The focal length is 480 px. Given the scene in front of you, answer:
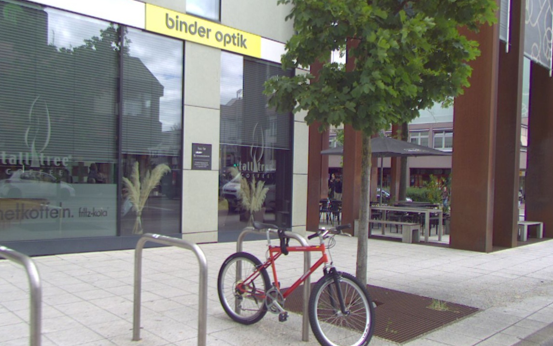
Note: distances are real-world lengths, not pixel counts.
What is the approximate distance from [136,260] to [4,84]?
332cm

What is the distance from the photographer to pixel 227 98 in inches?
405

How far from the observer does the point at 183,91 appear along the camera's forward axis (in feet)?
30.6

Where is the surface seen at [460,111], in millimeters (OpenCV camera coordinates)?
(3900, -1268, 10975)

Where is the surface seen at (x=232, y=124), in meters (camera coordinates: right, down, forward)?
(-0.98, -1.01, 10.39)

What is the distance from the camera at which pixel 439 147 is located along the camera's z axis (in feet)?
54.7

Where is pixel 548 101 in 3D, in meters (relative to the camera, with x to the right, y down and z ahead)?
(7.56, -1.93, 14.71)

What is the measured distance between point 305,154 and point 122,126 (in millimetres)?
5088

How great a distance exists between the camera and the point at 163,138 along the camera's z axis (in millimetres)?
9126

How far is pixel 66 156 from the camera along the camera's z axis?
7555mm

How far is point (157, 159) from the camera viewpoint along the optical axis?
922cm

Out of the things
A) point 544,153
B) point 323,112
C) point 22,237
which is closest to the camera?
point 323,112

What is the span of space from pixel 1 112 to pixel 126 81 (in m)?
2.31

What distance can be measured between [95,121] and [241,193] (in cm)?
382

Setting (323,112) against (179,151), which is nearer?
(323,112)

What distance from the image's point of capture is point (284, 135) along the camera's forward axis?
11.6 metres

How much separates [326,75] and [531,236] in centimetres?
1110

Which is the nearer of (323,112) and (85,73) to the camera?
(323,112)

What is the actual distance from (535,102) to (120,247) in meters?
12.5

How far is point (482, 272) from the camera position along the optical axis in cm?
801

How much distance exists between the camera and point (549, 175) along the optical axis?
14622 mm

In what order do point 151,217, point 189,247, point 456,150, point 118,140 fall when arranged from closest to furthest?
point 118,140 → point 189,247 → point 151,217 → point 456,150

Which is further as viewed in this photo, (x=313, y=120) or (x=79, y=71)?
(x=79, y=71)
